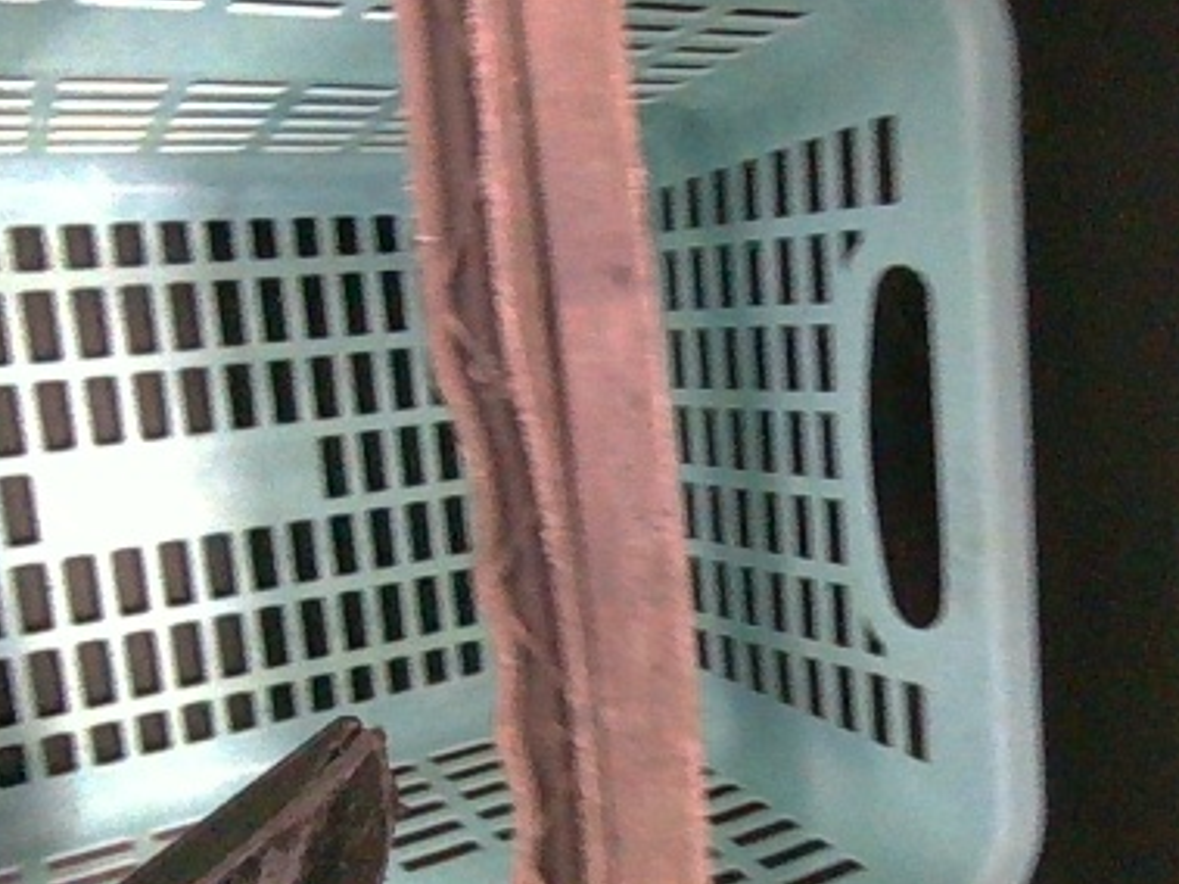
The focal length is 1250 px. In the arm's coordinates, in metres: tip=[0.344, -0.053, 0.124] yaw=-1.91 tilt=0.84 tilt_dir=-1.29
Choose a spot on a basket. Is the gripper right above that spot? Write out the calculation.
Basket: pixel (122, 487)
Where the gripper would land: (457, 596)
Offset right in the picture: about 0.033 m (measured in the arm's xy plane; from this camera angle, the point appears left of the landing spot)
Offset up in the picture: about -0.006 m (measured in the arm's xy plane; from this camera angle, the point appears above the landing spot)
Picture right, in the arm's axes = (cos(yaw), sin(yaw)) = (cos(-1.91), sin(-1.91)) = (-0.333, -0.943)
Picture up, in the arm's axes = (-sin(yaw), cos(yaw)) = (0.943, -0.333)
Move = offset right * picture right + offset up * picture up = 0.033 * (-0.333, -0.943) + (-0.006) * (0.943, -0.333) = (-0.017, -0.029) m
New position = tip + move = (0.344, -0.053) + (-0.017, -0.029) = (0.327, -0.082) m
Length of the move = sqrt((-0.017)^2 + (-0.029)^2) = 0.034 m
Lined up (within 0.02 m)? 0.034 >= 0.02, so no
